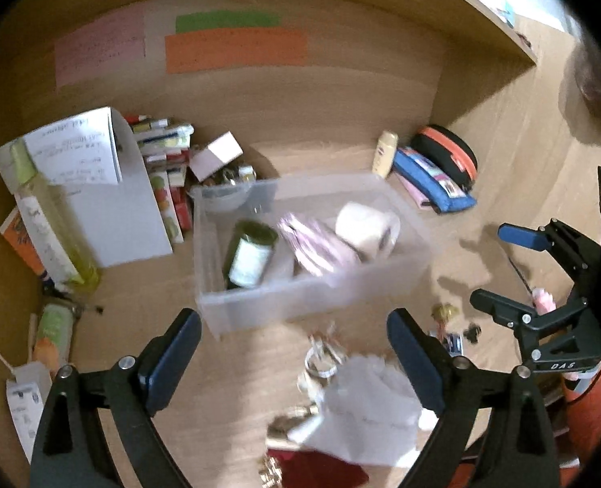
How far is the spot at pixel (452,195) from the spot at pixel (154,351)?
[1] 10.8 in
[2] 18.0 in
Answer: [2] 18.0 in
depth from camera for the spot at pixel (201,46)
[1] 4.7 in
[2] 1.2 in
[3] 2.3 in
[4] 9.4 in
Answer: [4] 9.4 in
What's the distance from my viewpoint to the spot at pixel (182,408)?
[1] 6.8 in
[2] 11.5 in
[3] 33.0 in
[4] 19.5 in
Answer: [1] 6.8 in
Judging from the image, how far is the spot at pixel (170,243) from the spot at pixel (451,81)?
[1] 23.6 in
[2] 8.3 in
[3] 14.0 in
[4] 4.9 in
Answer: [1] 23.6 in
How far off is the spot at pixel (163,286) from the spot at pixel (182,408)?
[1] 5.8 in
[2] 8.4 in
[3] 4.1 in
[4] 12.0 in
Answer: [1] 5.8 in
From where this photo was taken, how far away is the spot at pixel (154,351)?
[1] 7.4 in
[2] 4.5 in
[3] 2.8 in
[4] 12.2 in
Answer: [3] 2.8 in
